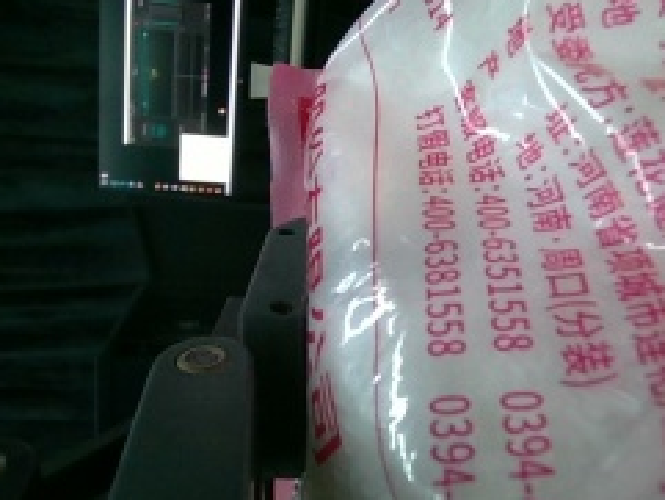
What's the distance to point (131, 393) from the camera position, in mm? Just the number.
1935
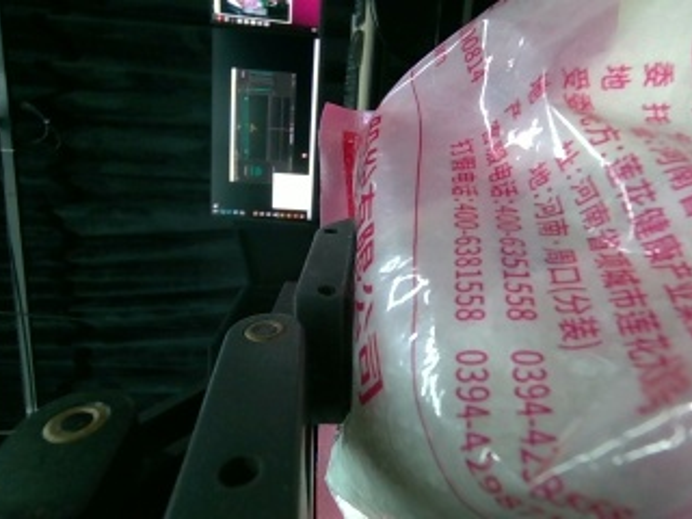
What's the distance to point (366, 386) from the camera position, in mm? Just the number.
82
